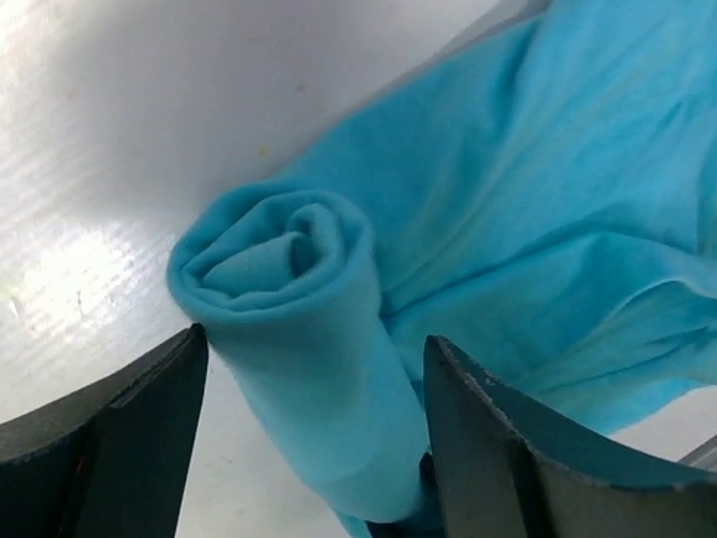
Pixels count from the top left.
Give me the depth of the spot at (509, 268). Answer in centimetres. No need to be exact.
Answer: 22 cm, roughly.
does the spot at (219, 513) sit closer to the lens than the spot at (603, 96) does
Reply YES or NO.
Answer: NO
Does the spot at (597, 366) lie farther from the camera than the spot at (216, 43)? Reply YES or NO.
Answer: YES
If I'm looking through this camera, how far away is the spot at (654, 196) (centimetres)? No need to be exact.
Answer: The depth is 23 cm.
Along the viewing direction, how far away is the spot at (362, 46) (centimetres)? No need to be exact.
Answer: I'd say 17 cm.
